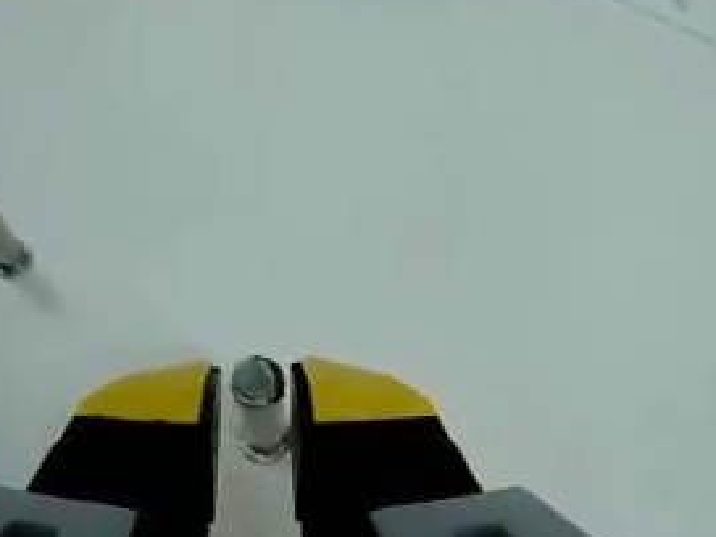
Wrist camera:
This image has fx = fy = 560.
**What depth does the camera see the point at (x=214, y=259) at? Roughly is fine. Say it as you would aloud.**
Twenty centimetres

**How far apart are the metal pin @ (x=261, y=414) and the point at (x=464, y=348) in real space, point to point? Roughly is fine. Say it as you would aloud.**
Eight centimetres

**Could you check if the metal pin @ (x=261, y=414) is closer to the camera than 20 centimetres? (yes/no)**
Yes

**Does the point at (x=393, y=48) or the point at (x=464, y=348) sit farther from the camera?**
The point at (x=393, y=48)

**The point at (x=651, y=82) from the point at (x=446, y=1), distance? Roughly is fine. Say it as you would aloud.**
Thirteen centimetres

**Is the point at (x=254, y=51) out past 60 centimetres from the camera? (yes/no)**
No

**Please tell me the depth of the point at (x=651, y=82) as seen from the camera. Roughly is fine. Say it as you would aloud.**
Twenty-seven centimetres

